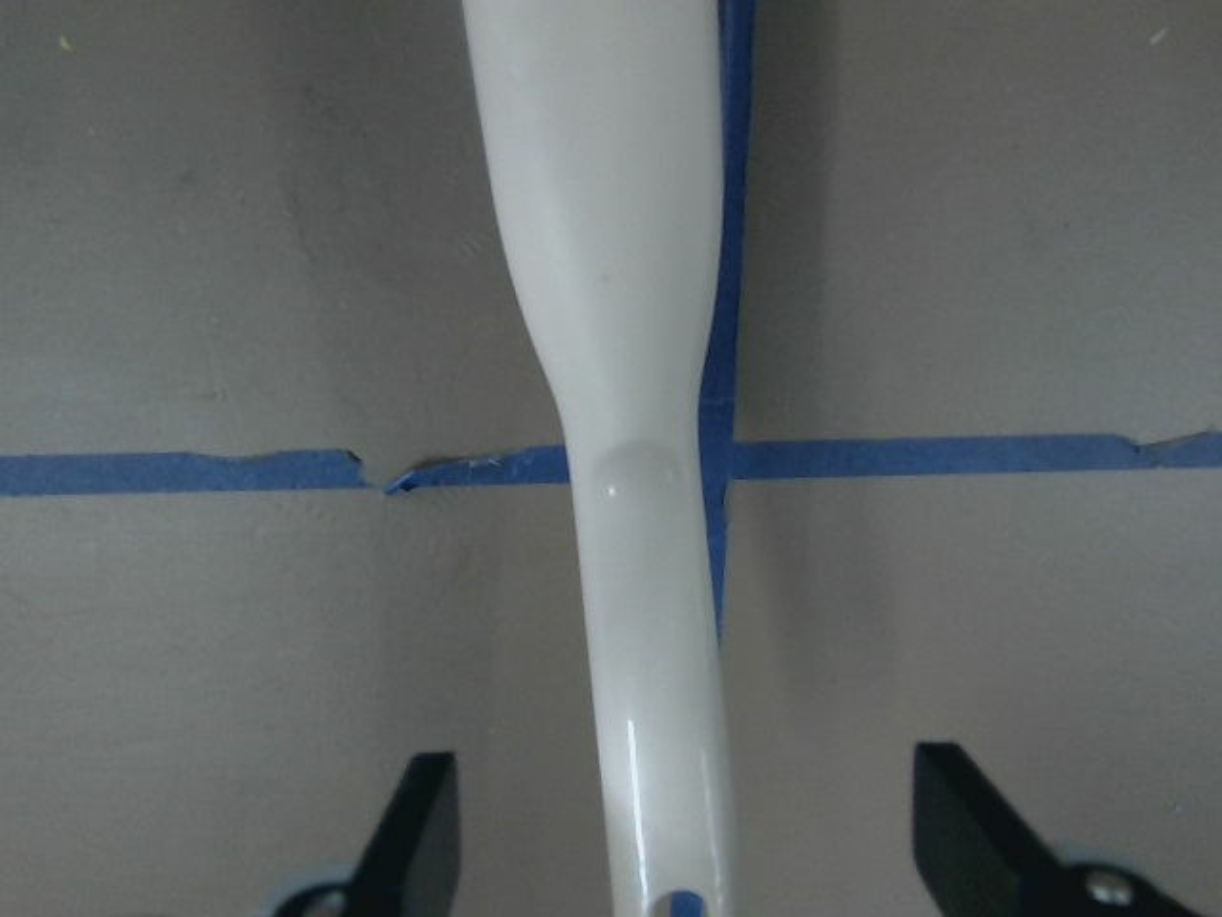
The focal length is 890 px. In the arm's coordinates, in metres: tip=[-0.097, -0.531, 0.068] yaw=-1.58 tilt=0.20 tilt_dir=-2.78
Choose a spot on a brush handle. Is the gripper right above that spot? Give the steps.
Brush handle: pixel (600, 104)
Spot straight below the gripper: (680, 780)
Gap right in the picture ~ -0.011 m
Gap up in the picture ~ 0.115 m
Picture right, in the arm's axes = (cos(yaw), sin(yaw)) = (cos(-1.58), sin(-1.58)) = (-0.009, -1.000)
Picture up, in the arm's axes = (-sin(yaw), cos(yaw)) = (1.000, -0.009)
Move = gap right * picture right + gap up * picture up = -0.011 * (-0.009, -1.000) + 0.115 * (1.000, -0.009) = (0.115, 0.010) m
Goal = tip + move = (-0.097, -0.531) + (0.115, 0.010) = (0.018, -0.521) m
Length of the move = sqrt(0.115**2 + 0.010**2) = 0.115 m
Lined up (within 0.02 m)? 0.115 >= 0.02, so no
